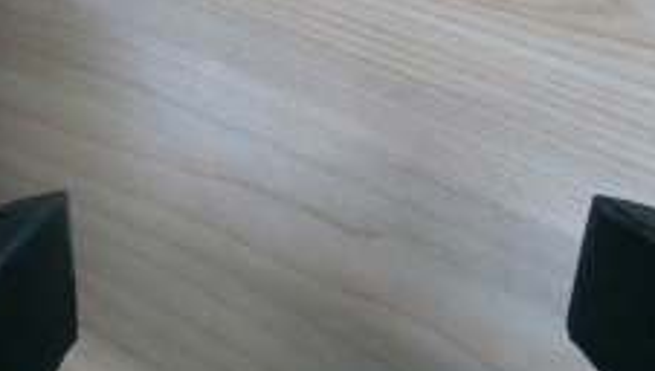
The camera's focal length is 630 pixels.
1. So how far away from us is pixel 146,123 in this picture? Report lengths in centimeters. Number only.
17.3
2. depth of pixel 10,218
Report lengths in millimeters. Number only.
83
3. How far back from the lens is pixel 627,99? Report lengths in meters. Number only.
0.182
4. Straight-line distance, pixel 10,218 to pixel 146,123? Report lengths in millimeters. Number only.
93
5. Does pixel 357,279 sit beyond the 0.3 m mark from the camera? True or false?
false
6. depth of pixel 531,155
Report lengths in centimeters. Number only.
17.5
